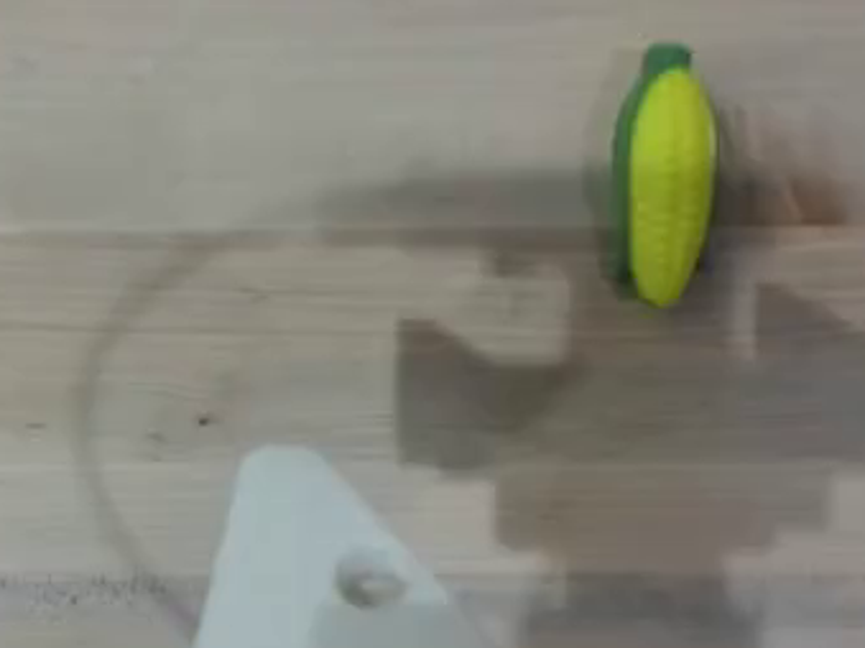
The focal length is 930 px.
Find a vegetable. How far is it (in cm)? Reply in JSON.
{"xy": [667, 174], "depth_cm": 32.8}
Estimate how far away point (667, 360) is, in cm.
37.0
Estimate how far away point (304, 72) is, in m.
0.378
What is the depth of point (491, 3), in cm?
37.7
